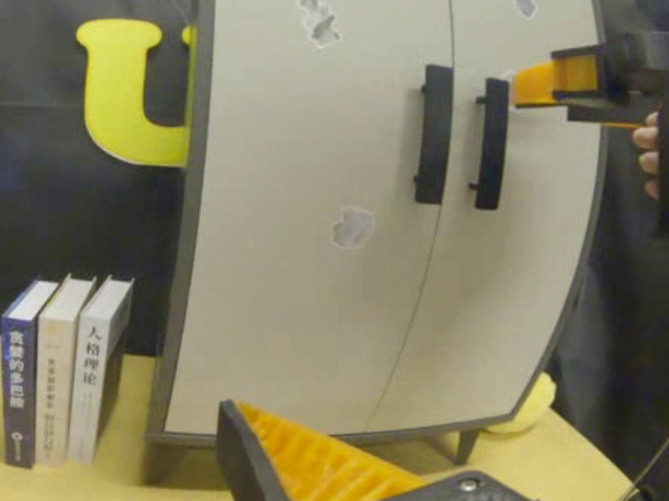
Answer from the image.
The spot at 32,202 sits 78.8 cm from the camera.
The spot at 355,459 and the spot at 180,432 sit about 45.5 cm from each other.
Taking depth into account, the spot at 351,480 and the spot at 198,181 are 37.4 cm apart.
The range from the camera to the spot at 180,432 is 51.6 cm.
The depth at the spot at 484,77 is 50.3 cm.
The camera is separated from the spot at 355,459 by 13.2 cm.
The segment joining the spot at 249,362 and the spot at 484,77 has a length of 43.1 cm.
